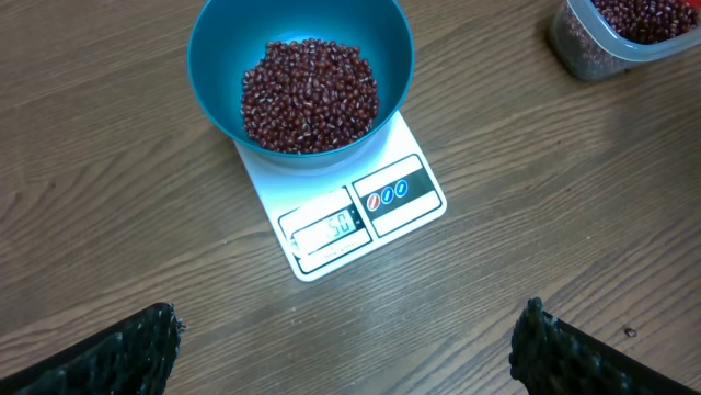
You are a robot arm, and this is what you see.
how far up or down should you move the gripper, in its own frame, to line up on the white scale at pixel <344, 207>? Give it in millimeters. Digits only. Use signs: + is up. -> -76
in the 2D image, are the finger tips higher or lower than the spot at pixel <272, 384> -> Higher.
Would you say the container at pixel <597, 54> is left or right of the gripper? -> right
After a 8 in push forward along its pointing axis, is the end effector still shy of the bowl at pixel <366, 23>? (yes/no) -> Yes.
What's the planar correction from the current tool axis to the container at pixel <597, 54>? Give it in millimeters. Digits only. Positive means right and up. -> [229, 48]
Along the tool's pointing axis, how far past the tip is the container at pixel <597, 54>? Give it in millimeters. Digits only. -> 284
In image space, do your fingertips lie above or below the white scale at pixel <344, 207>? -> Below.
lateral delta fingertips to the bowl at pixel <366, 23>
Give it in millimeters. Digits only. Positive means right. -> 13
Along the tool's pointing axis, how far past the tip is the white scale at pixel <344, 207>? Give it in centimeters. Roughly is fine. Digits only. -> 21
